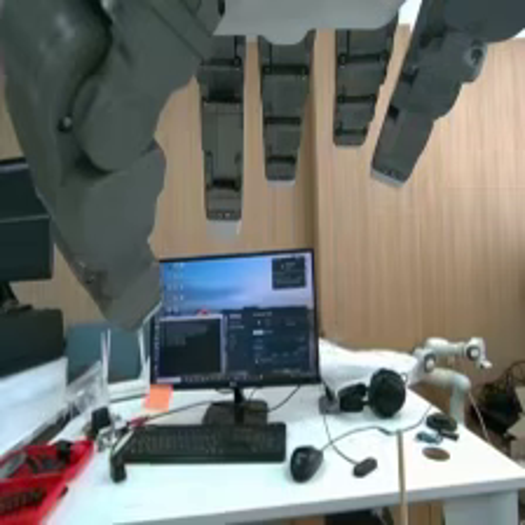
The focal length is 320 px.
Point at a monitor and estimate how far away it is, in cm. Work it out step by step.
Pixel: (230, 322)
Endpoints: (153, 326), (315, 318)
Size in the image = sqrt((315 - 153)^2 + (326 - 318)^2) = 162 px
Actual size: about 52.8 cm
Depth = focal length * actual size / size in the image = 320 * 52.8 / 162 = 104.3 cm
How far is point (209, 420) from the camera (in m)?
0.981
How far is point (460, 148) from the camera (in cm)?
280.8
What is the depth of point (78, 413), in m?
1.099
